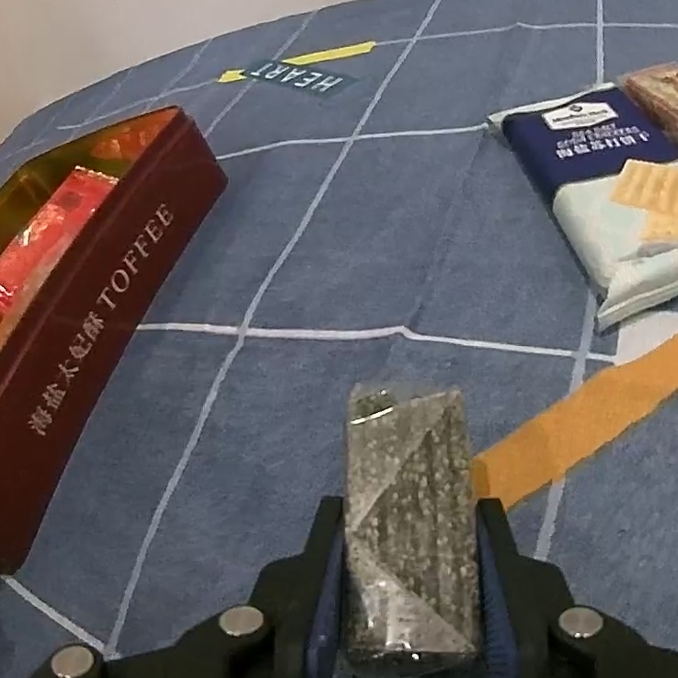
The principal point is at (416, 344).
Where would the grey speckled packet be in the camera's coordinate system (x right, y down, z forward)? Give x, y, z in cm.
(0.1, 2.6, 11.2)
